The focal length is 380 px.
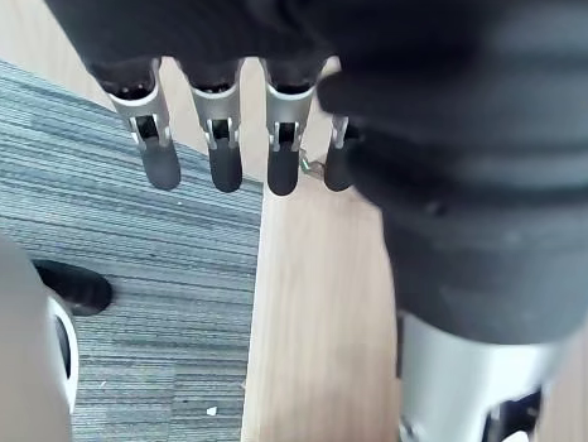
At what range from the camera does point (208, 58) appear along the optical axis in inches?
2.88

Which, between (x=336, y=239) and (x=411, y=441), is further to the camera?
(x=336, y=239)

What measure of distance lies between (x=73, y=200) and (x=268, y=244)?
30.5 centimetres

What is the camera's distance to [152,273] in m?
0.581

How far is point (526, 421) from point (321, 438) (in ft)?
2.053

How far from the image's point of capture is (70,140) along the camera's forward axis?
1.849 ft

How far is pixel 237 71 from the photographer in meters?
0.128

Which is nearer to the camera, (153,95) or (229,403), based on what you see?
(153,95)

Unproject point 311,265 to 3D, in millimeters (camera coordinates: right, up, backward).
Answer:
(29, -76, -642)

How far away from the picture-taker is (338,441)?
0.608 meters

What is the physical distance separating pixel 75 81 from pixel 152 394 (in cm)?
45.0

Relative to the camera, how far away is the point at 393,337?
27.19 inches

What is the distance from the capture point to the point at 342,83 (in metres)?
0.052

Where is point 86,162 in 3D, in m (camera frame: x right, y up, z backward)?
(-0.312, 0.088, -0.569)

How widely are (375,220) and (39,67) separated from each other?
55.9cm

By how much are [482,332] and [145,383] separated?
0.598m

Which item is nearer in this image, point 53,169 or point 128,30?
point 128,30

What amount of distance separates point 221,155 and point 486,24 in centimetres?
14.3

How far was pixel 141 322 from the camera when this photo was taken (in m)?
0.561

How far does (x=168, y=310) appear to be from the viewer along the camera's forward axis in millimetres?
582

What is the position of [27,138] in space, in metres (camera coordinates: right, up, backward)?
(-0.381, 0.117, -0.538)

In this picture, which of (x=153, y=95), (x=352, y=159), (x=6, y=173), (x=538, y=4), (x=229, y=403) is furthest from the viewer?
(x=229, y=403)

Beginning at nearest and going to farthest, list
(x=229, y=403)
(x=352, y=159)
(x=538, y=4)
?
(x=538, y=4)
(x=352, y=159)
(x=229, y=403)
